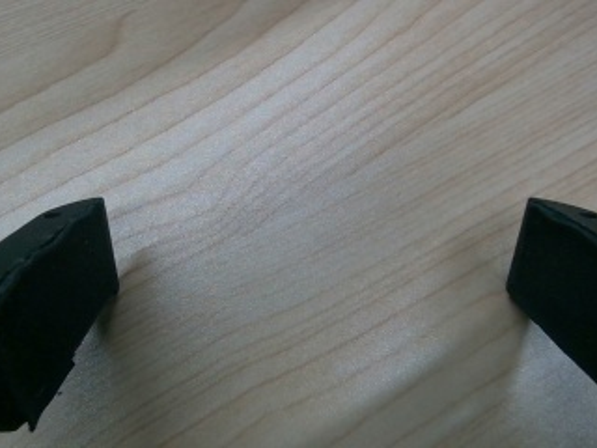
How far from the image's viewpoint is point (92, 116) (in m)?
0.11

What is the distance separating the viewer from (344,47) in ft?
0.41

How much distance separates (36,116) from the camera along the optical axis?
0.11m

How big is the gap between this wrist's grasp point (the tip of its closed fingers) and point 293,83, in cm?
4.5

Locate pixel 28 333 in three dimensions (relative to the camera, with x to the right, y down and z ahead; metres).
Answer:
(-0.040, 0.016, 0.059)

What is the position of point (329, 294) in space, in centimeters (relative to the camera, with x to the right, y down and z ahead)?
(0.7, 1.6, 9.6)

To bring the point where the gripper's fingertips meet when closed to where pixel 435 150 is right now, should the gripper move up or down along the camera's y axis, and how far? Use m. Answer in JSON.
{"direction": "up", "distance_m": 0.022}

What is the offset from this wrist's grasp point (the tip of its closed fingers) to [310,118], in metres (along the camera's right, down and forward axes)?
(-0.002, -0.032, 0.003)

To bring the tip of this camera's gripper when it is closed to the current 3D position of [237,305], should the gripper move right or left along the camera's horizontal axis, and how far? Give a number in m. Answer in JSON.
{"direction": "left", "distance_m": 0.020}

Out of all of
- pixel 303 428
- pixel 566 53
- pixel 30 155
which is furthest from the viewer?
pixel 566 53

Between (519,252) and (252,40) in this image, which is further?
(252,40)

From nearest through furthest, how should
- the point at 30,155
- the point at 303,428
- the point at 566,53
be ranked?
1. the point at 303,428
2. the point at 30,155
3. the point at 566,53

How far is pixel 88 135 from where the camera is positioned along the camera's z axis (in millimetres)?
109

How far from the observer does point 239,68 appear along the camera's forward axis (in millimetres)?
120

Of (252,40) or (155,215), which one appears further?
(252,40)

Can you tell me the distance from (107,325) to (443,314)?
0.253 feet

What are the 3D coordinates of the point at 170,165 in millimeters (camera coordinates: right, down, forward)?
(-34, -16, 107)

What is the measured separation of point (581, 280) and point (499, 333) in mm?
29

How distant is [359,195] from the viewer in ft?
0.35

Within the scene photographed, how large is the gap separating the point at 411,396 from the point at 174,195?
0.241ft

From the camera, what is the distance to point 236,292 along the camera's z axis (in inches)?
3.73

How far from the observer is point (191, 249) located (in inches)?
3.87

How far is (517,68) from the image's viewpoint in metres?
0.12

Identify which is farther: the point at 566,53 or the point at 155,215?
the point at 566,53

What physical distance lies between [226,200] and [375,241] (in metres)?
0.04

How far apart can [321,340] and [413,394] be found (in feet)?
0.07

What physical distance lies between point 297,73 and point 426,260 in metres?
0.07
